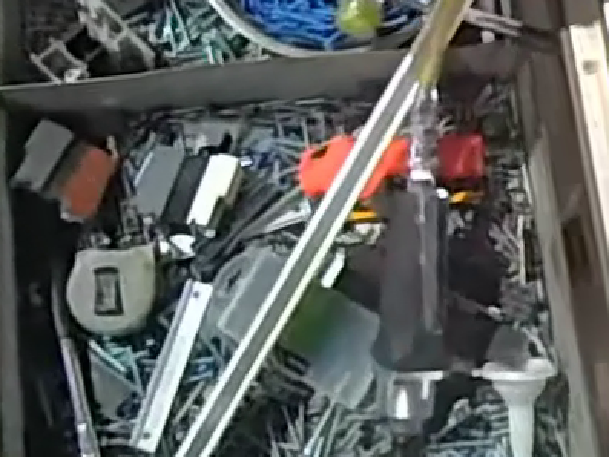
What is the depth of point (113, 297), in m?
0.71
